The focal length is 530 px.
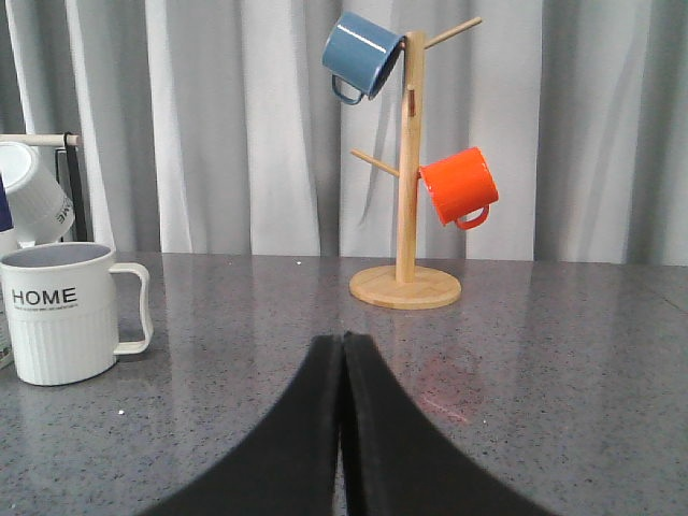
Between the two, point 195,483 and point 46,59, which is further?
point 46,59

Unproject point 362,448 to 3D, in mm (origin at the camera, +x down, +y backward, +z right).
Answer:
(28, -73, 3)

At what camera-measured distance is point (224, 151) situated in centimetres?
78.0

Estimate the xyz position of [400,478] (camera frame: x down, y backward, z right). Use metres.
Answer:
(0.028, -0.064, 0.007)

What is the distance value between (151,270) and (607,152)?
62.5 centimetres

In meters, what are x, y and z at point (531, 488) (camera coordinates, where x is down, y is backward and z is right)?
(0.140, -0.307, 0.110)

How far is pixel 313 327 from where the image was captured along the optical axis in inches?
20.84

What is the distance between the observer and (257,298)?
0.609 meters

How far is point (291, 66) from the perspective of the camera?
706 mm

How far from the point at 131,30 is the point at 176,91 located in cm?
11.9

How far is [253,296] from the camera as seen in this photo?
61.3 centimetres

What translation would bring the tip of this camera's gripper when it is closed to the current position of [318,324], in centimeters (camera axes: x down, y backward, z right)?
(4.8, -41.9, -2.5)

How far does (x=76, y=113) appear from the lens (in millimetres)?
788

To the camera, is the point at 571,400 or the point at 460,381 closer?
the point at 571,400

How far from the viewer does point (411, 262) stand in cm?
62.3

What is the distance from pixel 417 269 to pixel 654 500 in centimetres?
39.8

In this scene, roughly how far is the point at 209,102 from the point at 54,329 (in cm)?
44.8

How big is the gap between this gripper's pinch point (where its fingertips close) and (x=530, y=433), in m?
0.289

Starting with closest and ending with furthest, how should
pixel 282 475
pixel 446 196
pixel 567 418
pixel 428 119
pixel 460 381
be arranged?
pixel 282 475, pixel 567 418, pixel 460 381, pixel 446 196, pixel 428 119

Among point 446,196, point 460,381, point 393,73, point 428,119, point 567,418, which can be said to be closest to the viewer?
point 567,418

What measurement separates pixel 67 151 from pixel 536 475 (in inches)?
23.25

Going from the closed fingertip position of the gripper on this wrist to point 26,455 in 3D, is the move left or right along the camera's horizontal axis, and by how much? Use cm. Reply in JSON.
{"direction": "left", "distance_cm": 20.0}

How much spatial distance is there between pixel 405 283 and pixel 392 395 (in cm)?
54.0

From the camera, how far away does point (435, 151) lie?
763mm

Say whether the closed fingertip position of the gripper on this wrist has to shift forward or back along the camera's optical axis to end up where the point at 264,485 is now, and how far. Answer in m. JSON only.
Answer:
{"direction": "back", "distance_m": 0.052}

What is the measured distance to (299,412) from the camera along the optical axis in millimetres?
85
